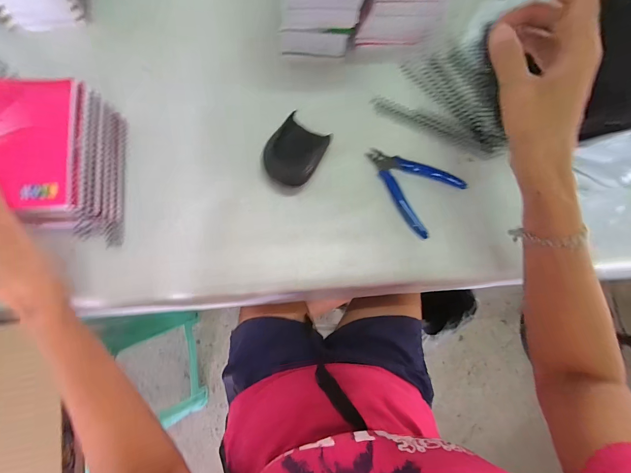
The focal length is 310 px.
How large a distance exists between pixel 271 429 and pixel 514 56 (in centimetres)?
46.0

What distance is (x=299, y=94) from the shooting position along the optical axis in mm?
392

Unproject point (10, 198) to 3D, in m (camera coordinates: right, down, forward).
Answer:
(-0.267, -0.033, 0.262)

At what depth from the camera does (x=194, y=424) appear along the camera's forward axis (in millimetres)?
970

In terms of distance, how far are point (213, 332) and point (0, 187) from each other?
891 millimetres

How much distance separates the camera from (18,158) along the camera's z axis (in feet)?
0.901

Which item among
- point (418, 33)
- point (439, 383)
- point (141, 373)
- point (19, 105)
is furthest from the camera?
point (439, 383)

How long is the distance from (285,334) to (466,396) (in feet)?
2.926

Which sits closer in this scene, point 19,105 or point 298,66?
point 19,105

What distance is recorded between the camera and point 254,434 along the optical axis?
0.393 meters

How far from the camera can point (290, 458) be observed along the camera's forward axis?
0.885 ft

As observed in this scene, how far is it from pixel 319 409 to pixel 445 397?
0.902m

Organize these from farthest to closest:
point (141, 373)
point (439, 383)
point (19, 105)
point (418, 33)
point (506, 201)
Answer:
point (439, 383), point (141, 373), point (418, 33), point (506, 201), point (19, 105)

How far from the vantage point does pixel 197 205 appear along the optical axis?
1.131 feet

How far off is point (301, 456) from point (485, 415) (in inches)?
41.25

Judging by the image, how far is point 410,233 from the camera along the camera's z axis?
1.227 feet

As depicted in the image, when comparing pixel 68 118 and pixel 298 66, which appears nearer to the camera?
pixel 68 118

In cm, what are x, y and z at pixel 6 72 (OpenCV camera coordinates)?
(-31.3, -16.5, 30.9)

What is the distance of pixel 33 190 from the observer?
0.883 feet

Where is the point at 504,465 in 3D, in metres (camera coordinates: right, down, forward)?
(0.609, 0.741, 0.994)

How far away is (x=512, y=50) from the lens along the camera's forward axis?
10.15 inches

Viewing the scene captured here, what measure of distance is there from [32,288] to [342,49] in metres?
0.418

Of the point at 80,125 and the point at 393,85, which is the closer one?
the point at 80,125
